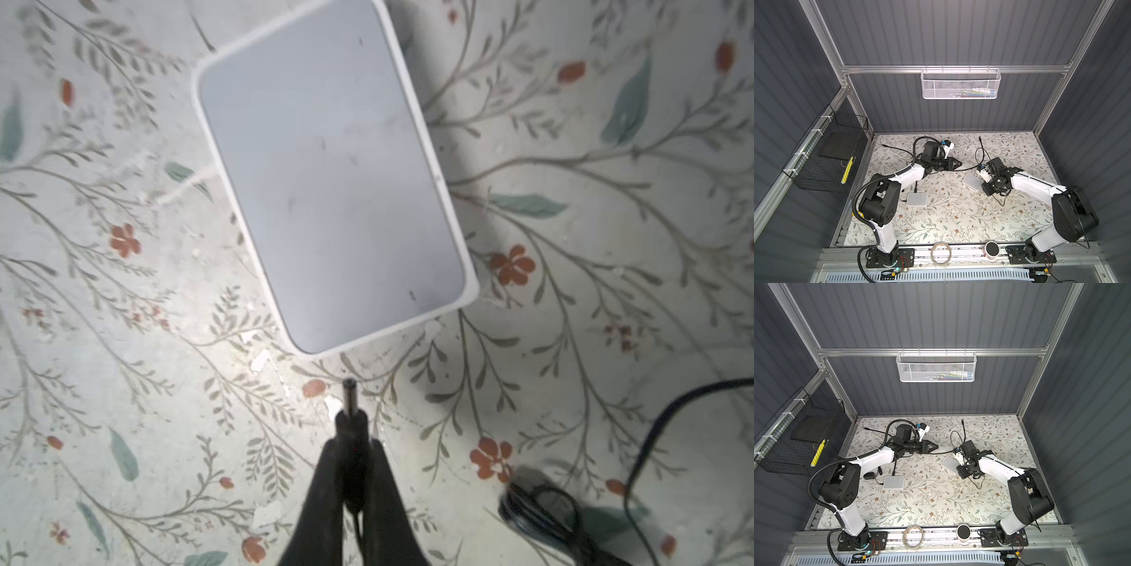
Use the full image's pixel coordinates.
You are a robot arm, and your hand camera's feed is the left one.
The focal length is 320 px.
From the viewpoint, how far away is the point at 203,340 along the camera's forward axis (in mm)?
135

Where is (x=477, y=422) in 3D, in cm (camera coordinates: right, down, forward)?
(4.1, 5.4, 13.6)

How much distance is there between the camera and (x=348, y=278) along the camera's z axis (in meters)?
0.11

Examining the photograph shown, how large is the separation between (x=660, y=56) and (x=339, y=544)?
0.564ft

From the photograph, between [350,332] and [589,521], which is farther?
[589,521]

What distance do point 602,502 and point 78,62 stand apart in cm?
27.7

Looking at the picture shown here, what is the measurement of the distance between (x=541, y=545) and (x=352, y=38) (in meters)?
0.20

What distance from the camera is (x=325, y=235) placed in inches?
4.19

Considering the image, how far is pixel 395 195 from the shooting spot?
0.342ft

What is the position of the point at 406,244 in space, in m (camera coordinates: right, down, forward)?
(0.009, -0.012, 0.106)

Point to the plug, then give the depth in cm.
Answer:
(349,397), 7.4 cm

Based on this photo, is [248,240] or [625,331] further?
[625,331]

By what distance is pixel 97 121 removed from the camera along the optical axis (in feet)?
0.41

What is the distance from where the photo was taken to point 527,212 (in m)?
0.13

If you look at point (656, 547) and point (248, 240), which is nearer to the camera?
point (248, 240)

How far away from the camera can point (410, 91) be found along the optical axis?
10.0 centimetres

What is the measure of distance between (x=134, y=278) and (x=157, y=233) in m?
0.02

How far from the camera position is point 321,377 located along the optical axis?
0.445 ft

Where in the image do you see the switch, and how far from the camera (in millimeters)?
(330, 180), 104 millimeters
